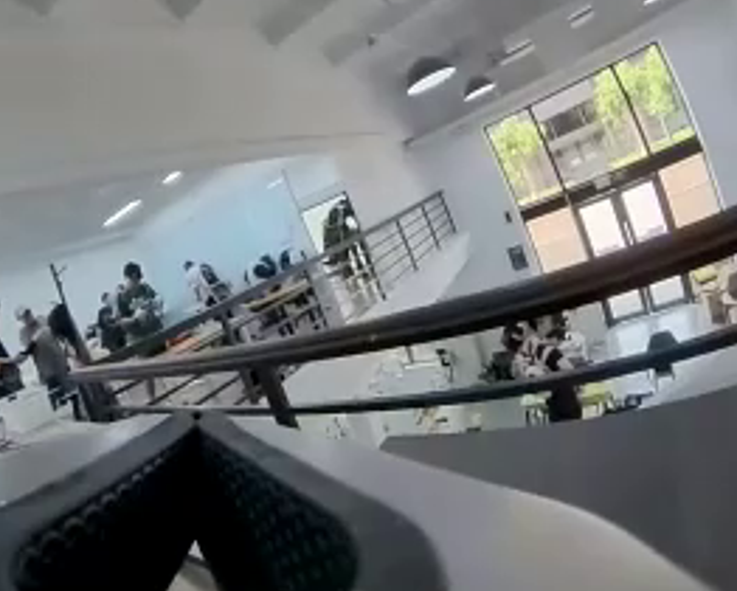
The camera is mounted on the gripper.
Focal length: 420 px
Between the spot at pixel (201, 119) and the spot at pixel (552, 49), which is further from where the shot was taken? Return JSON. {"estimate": "spot at pixel (552, 49)"}
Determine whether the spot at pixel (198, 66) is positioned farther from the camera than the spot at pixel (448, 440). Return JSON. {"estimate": true}
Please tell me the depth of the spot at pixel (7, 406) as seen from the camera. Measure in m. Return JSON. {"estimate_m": 1.85}
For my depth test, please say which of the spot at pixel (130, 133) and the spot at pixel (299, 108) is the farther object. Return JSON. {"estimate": "spot at pixel (299, 108)"}
